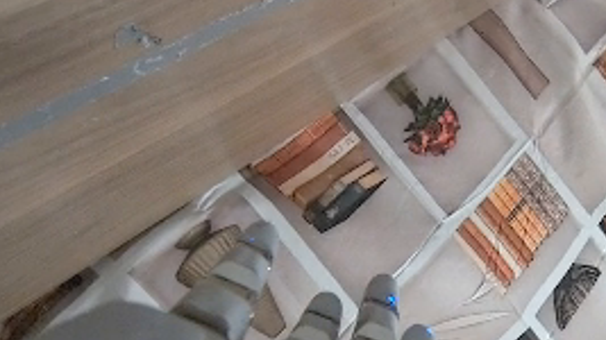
**Question:** Between the surface at (169, 191) and the surface at (548, 159), which is at greater depth?
**Answer:** The surface at (548, 159) is the more distant one.

**Question:** Which one is more distant from the lens: the surface at (475, 325) or the surface at (221, 14)?
**Answer:** The farther one is the surface at (475, 325).

**Question:** what depth is the surface at (173, 19) at
Answer in inches.
**Answer:** Close to 12.0 inches.

**Question:** What's the z-distance of the surface at (48, 257) from the camera? Answer in inches.
**Answer:** It's roughly 17.7 inches from the lens.

**Question:** Can you tell how far the surface at (339, 57) is from the camera? Answer in inches.
**Answer:** The surface at (339, 57) sits about 20.3 inches away.

**Question:** how far away is the surface at (173, 19) from the surface at (169, 191)
Answer in inches.
**Answer:** Roughly 9.0 inches.

